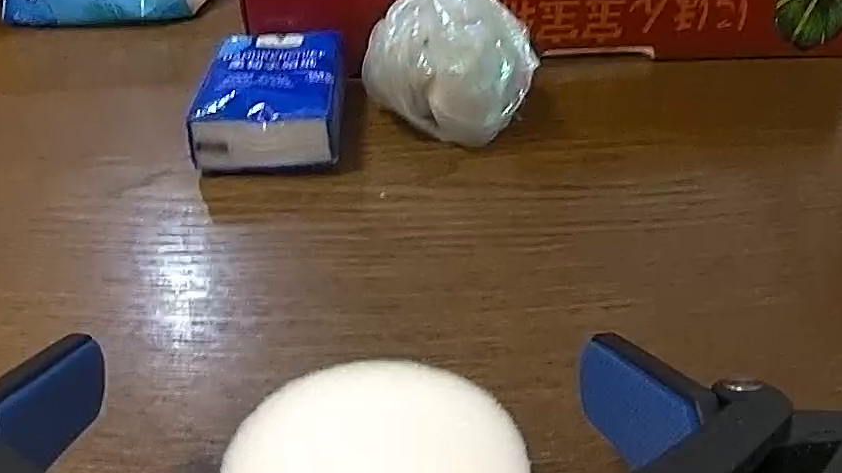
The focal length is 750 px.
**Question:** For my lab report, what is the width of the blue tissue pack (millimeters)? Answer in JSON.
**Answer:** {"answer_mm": 57}

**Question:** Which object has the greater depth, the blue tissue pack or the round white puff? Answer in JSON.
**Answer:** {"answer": "blue tissue pack"}

